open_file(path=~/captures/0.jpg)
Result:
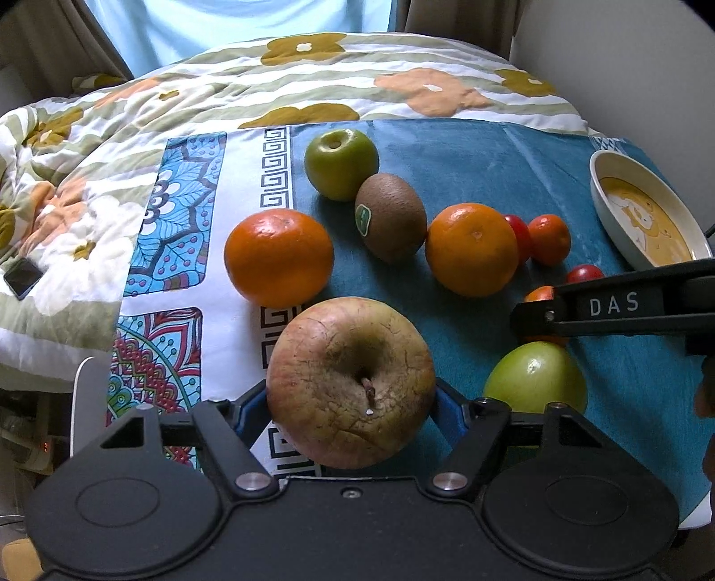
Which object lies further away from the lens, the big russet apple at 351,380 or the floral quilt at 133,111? the floral quilt
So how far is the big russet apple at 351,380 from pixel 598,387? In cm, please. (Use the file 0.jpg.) 18.0 centimeters
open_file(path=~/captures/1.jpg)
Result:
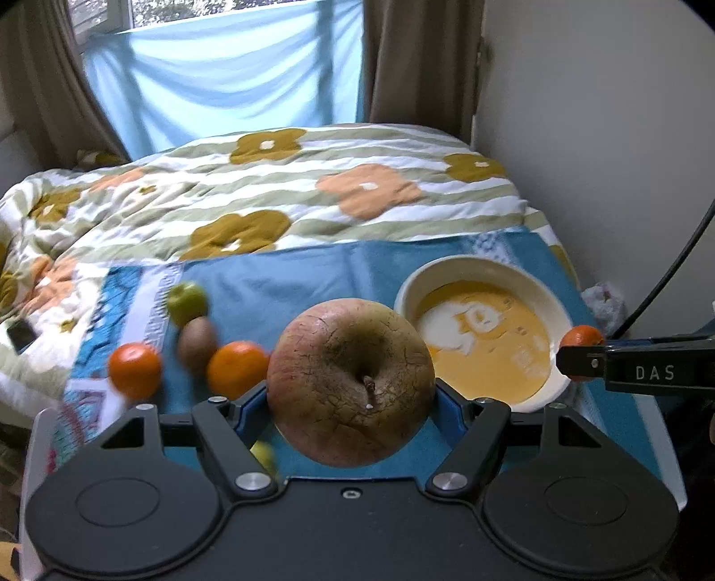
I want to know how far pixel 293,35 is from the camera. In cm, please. 109.7 centimeters
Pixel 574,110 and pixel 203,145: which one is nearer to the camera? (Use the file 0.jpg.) pixel 203,145
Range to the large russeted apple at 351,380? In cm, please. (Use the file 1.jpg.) 11.8 centimeters
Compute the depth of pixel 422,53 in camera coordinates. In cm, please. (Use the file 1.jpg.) 109.3 centimeters
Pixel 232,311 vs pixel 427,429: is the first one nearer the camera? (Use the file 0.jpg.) no
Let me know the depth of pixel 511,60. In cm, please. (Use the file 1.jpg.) 91.1 centimeters
